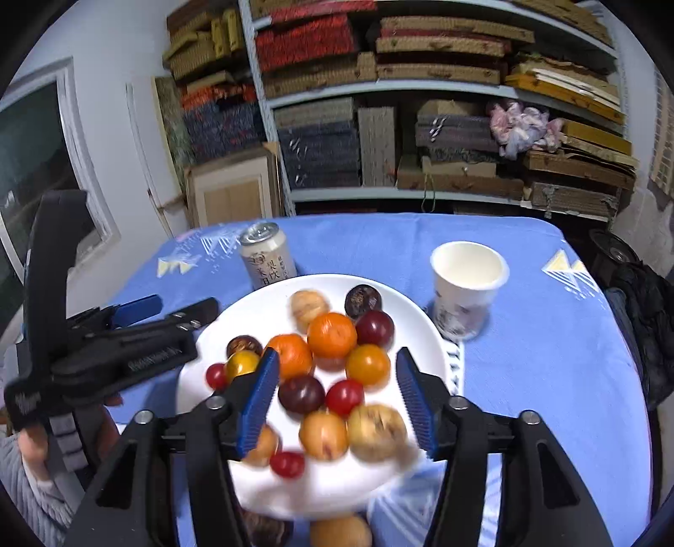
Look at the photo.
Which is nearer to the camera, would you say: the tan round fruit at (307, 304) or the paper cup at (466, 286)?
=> paper cup
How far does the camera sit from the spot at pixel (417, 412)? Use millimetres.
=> 76
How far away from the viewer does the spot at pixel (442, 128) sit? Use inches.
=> 35.6
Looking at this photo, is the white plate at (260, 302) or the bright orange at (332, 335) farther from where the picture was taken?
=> white plate
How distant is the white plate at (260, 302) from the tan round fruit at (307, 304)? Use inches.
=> 2.6
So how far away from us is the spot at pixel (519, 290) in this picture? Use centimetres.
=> 27.8
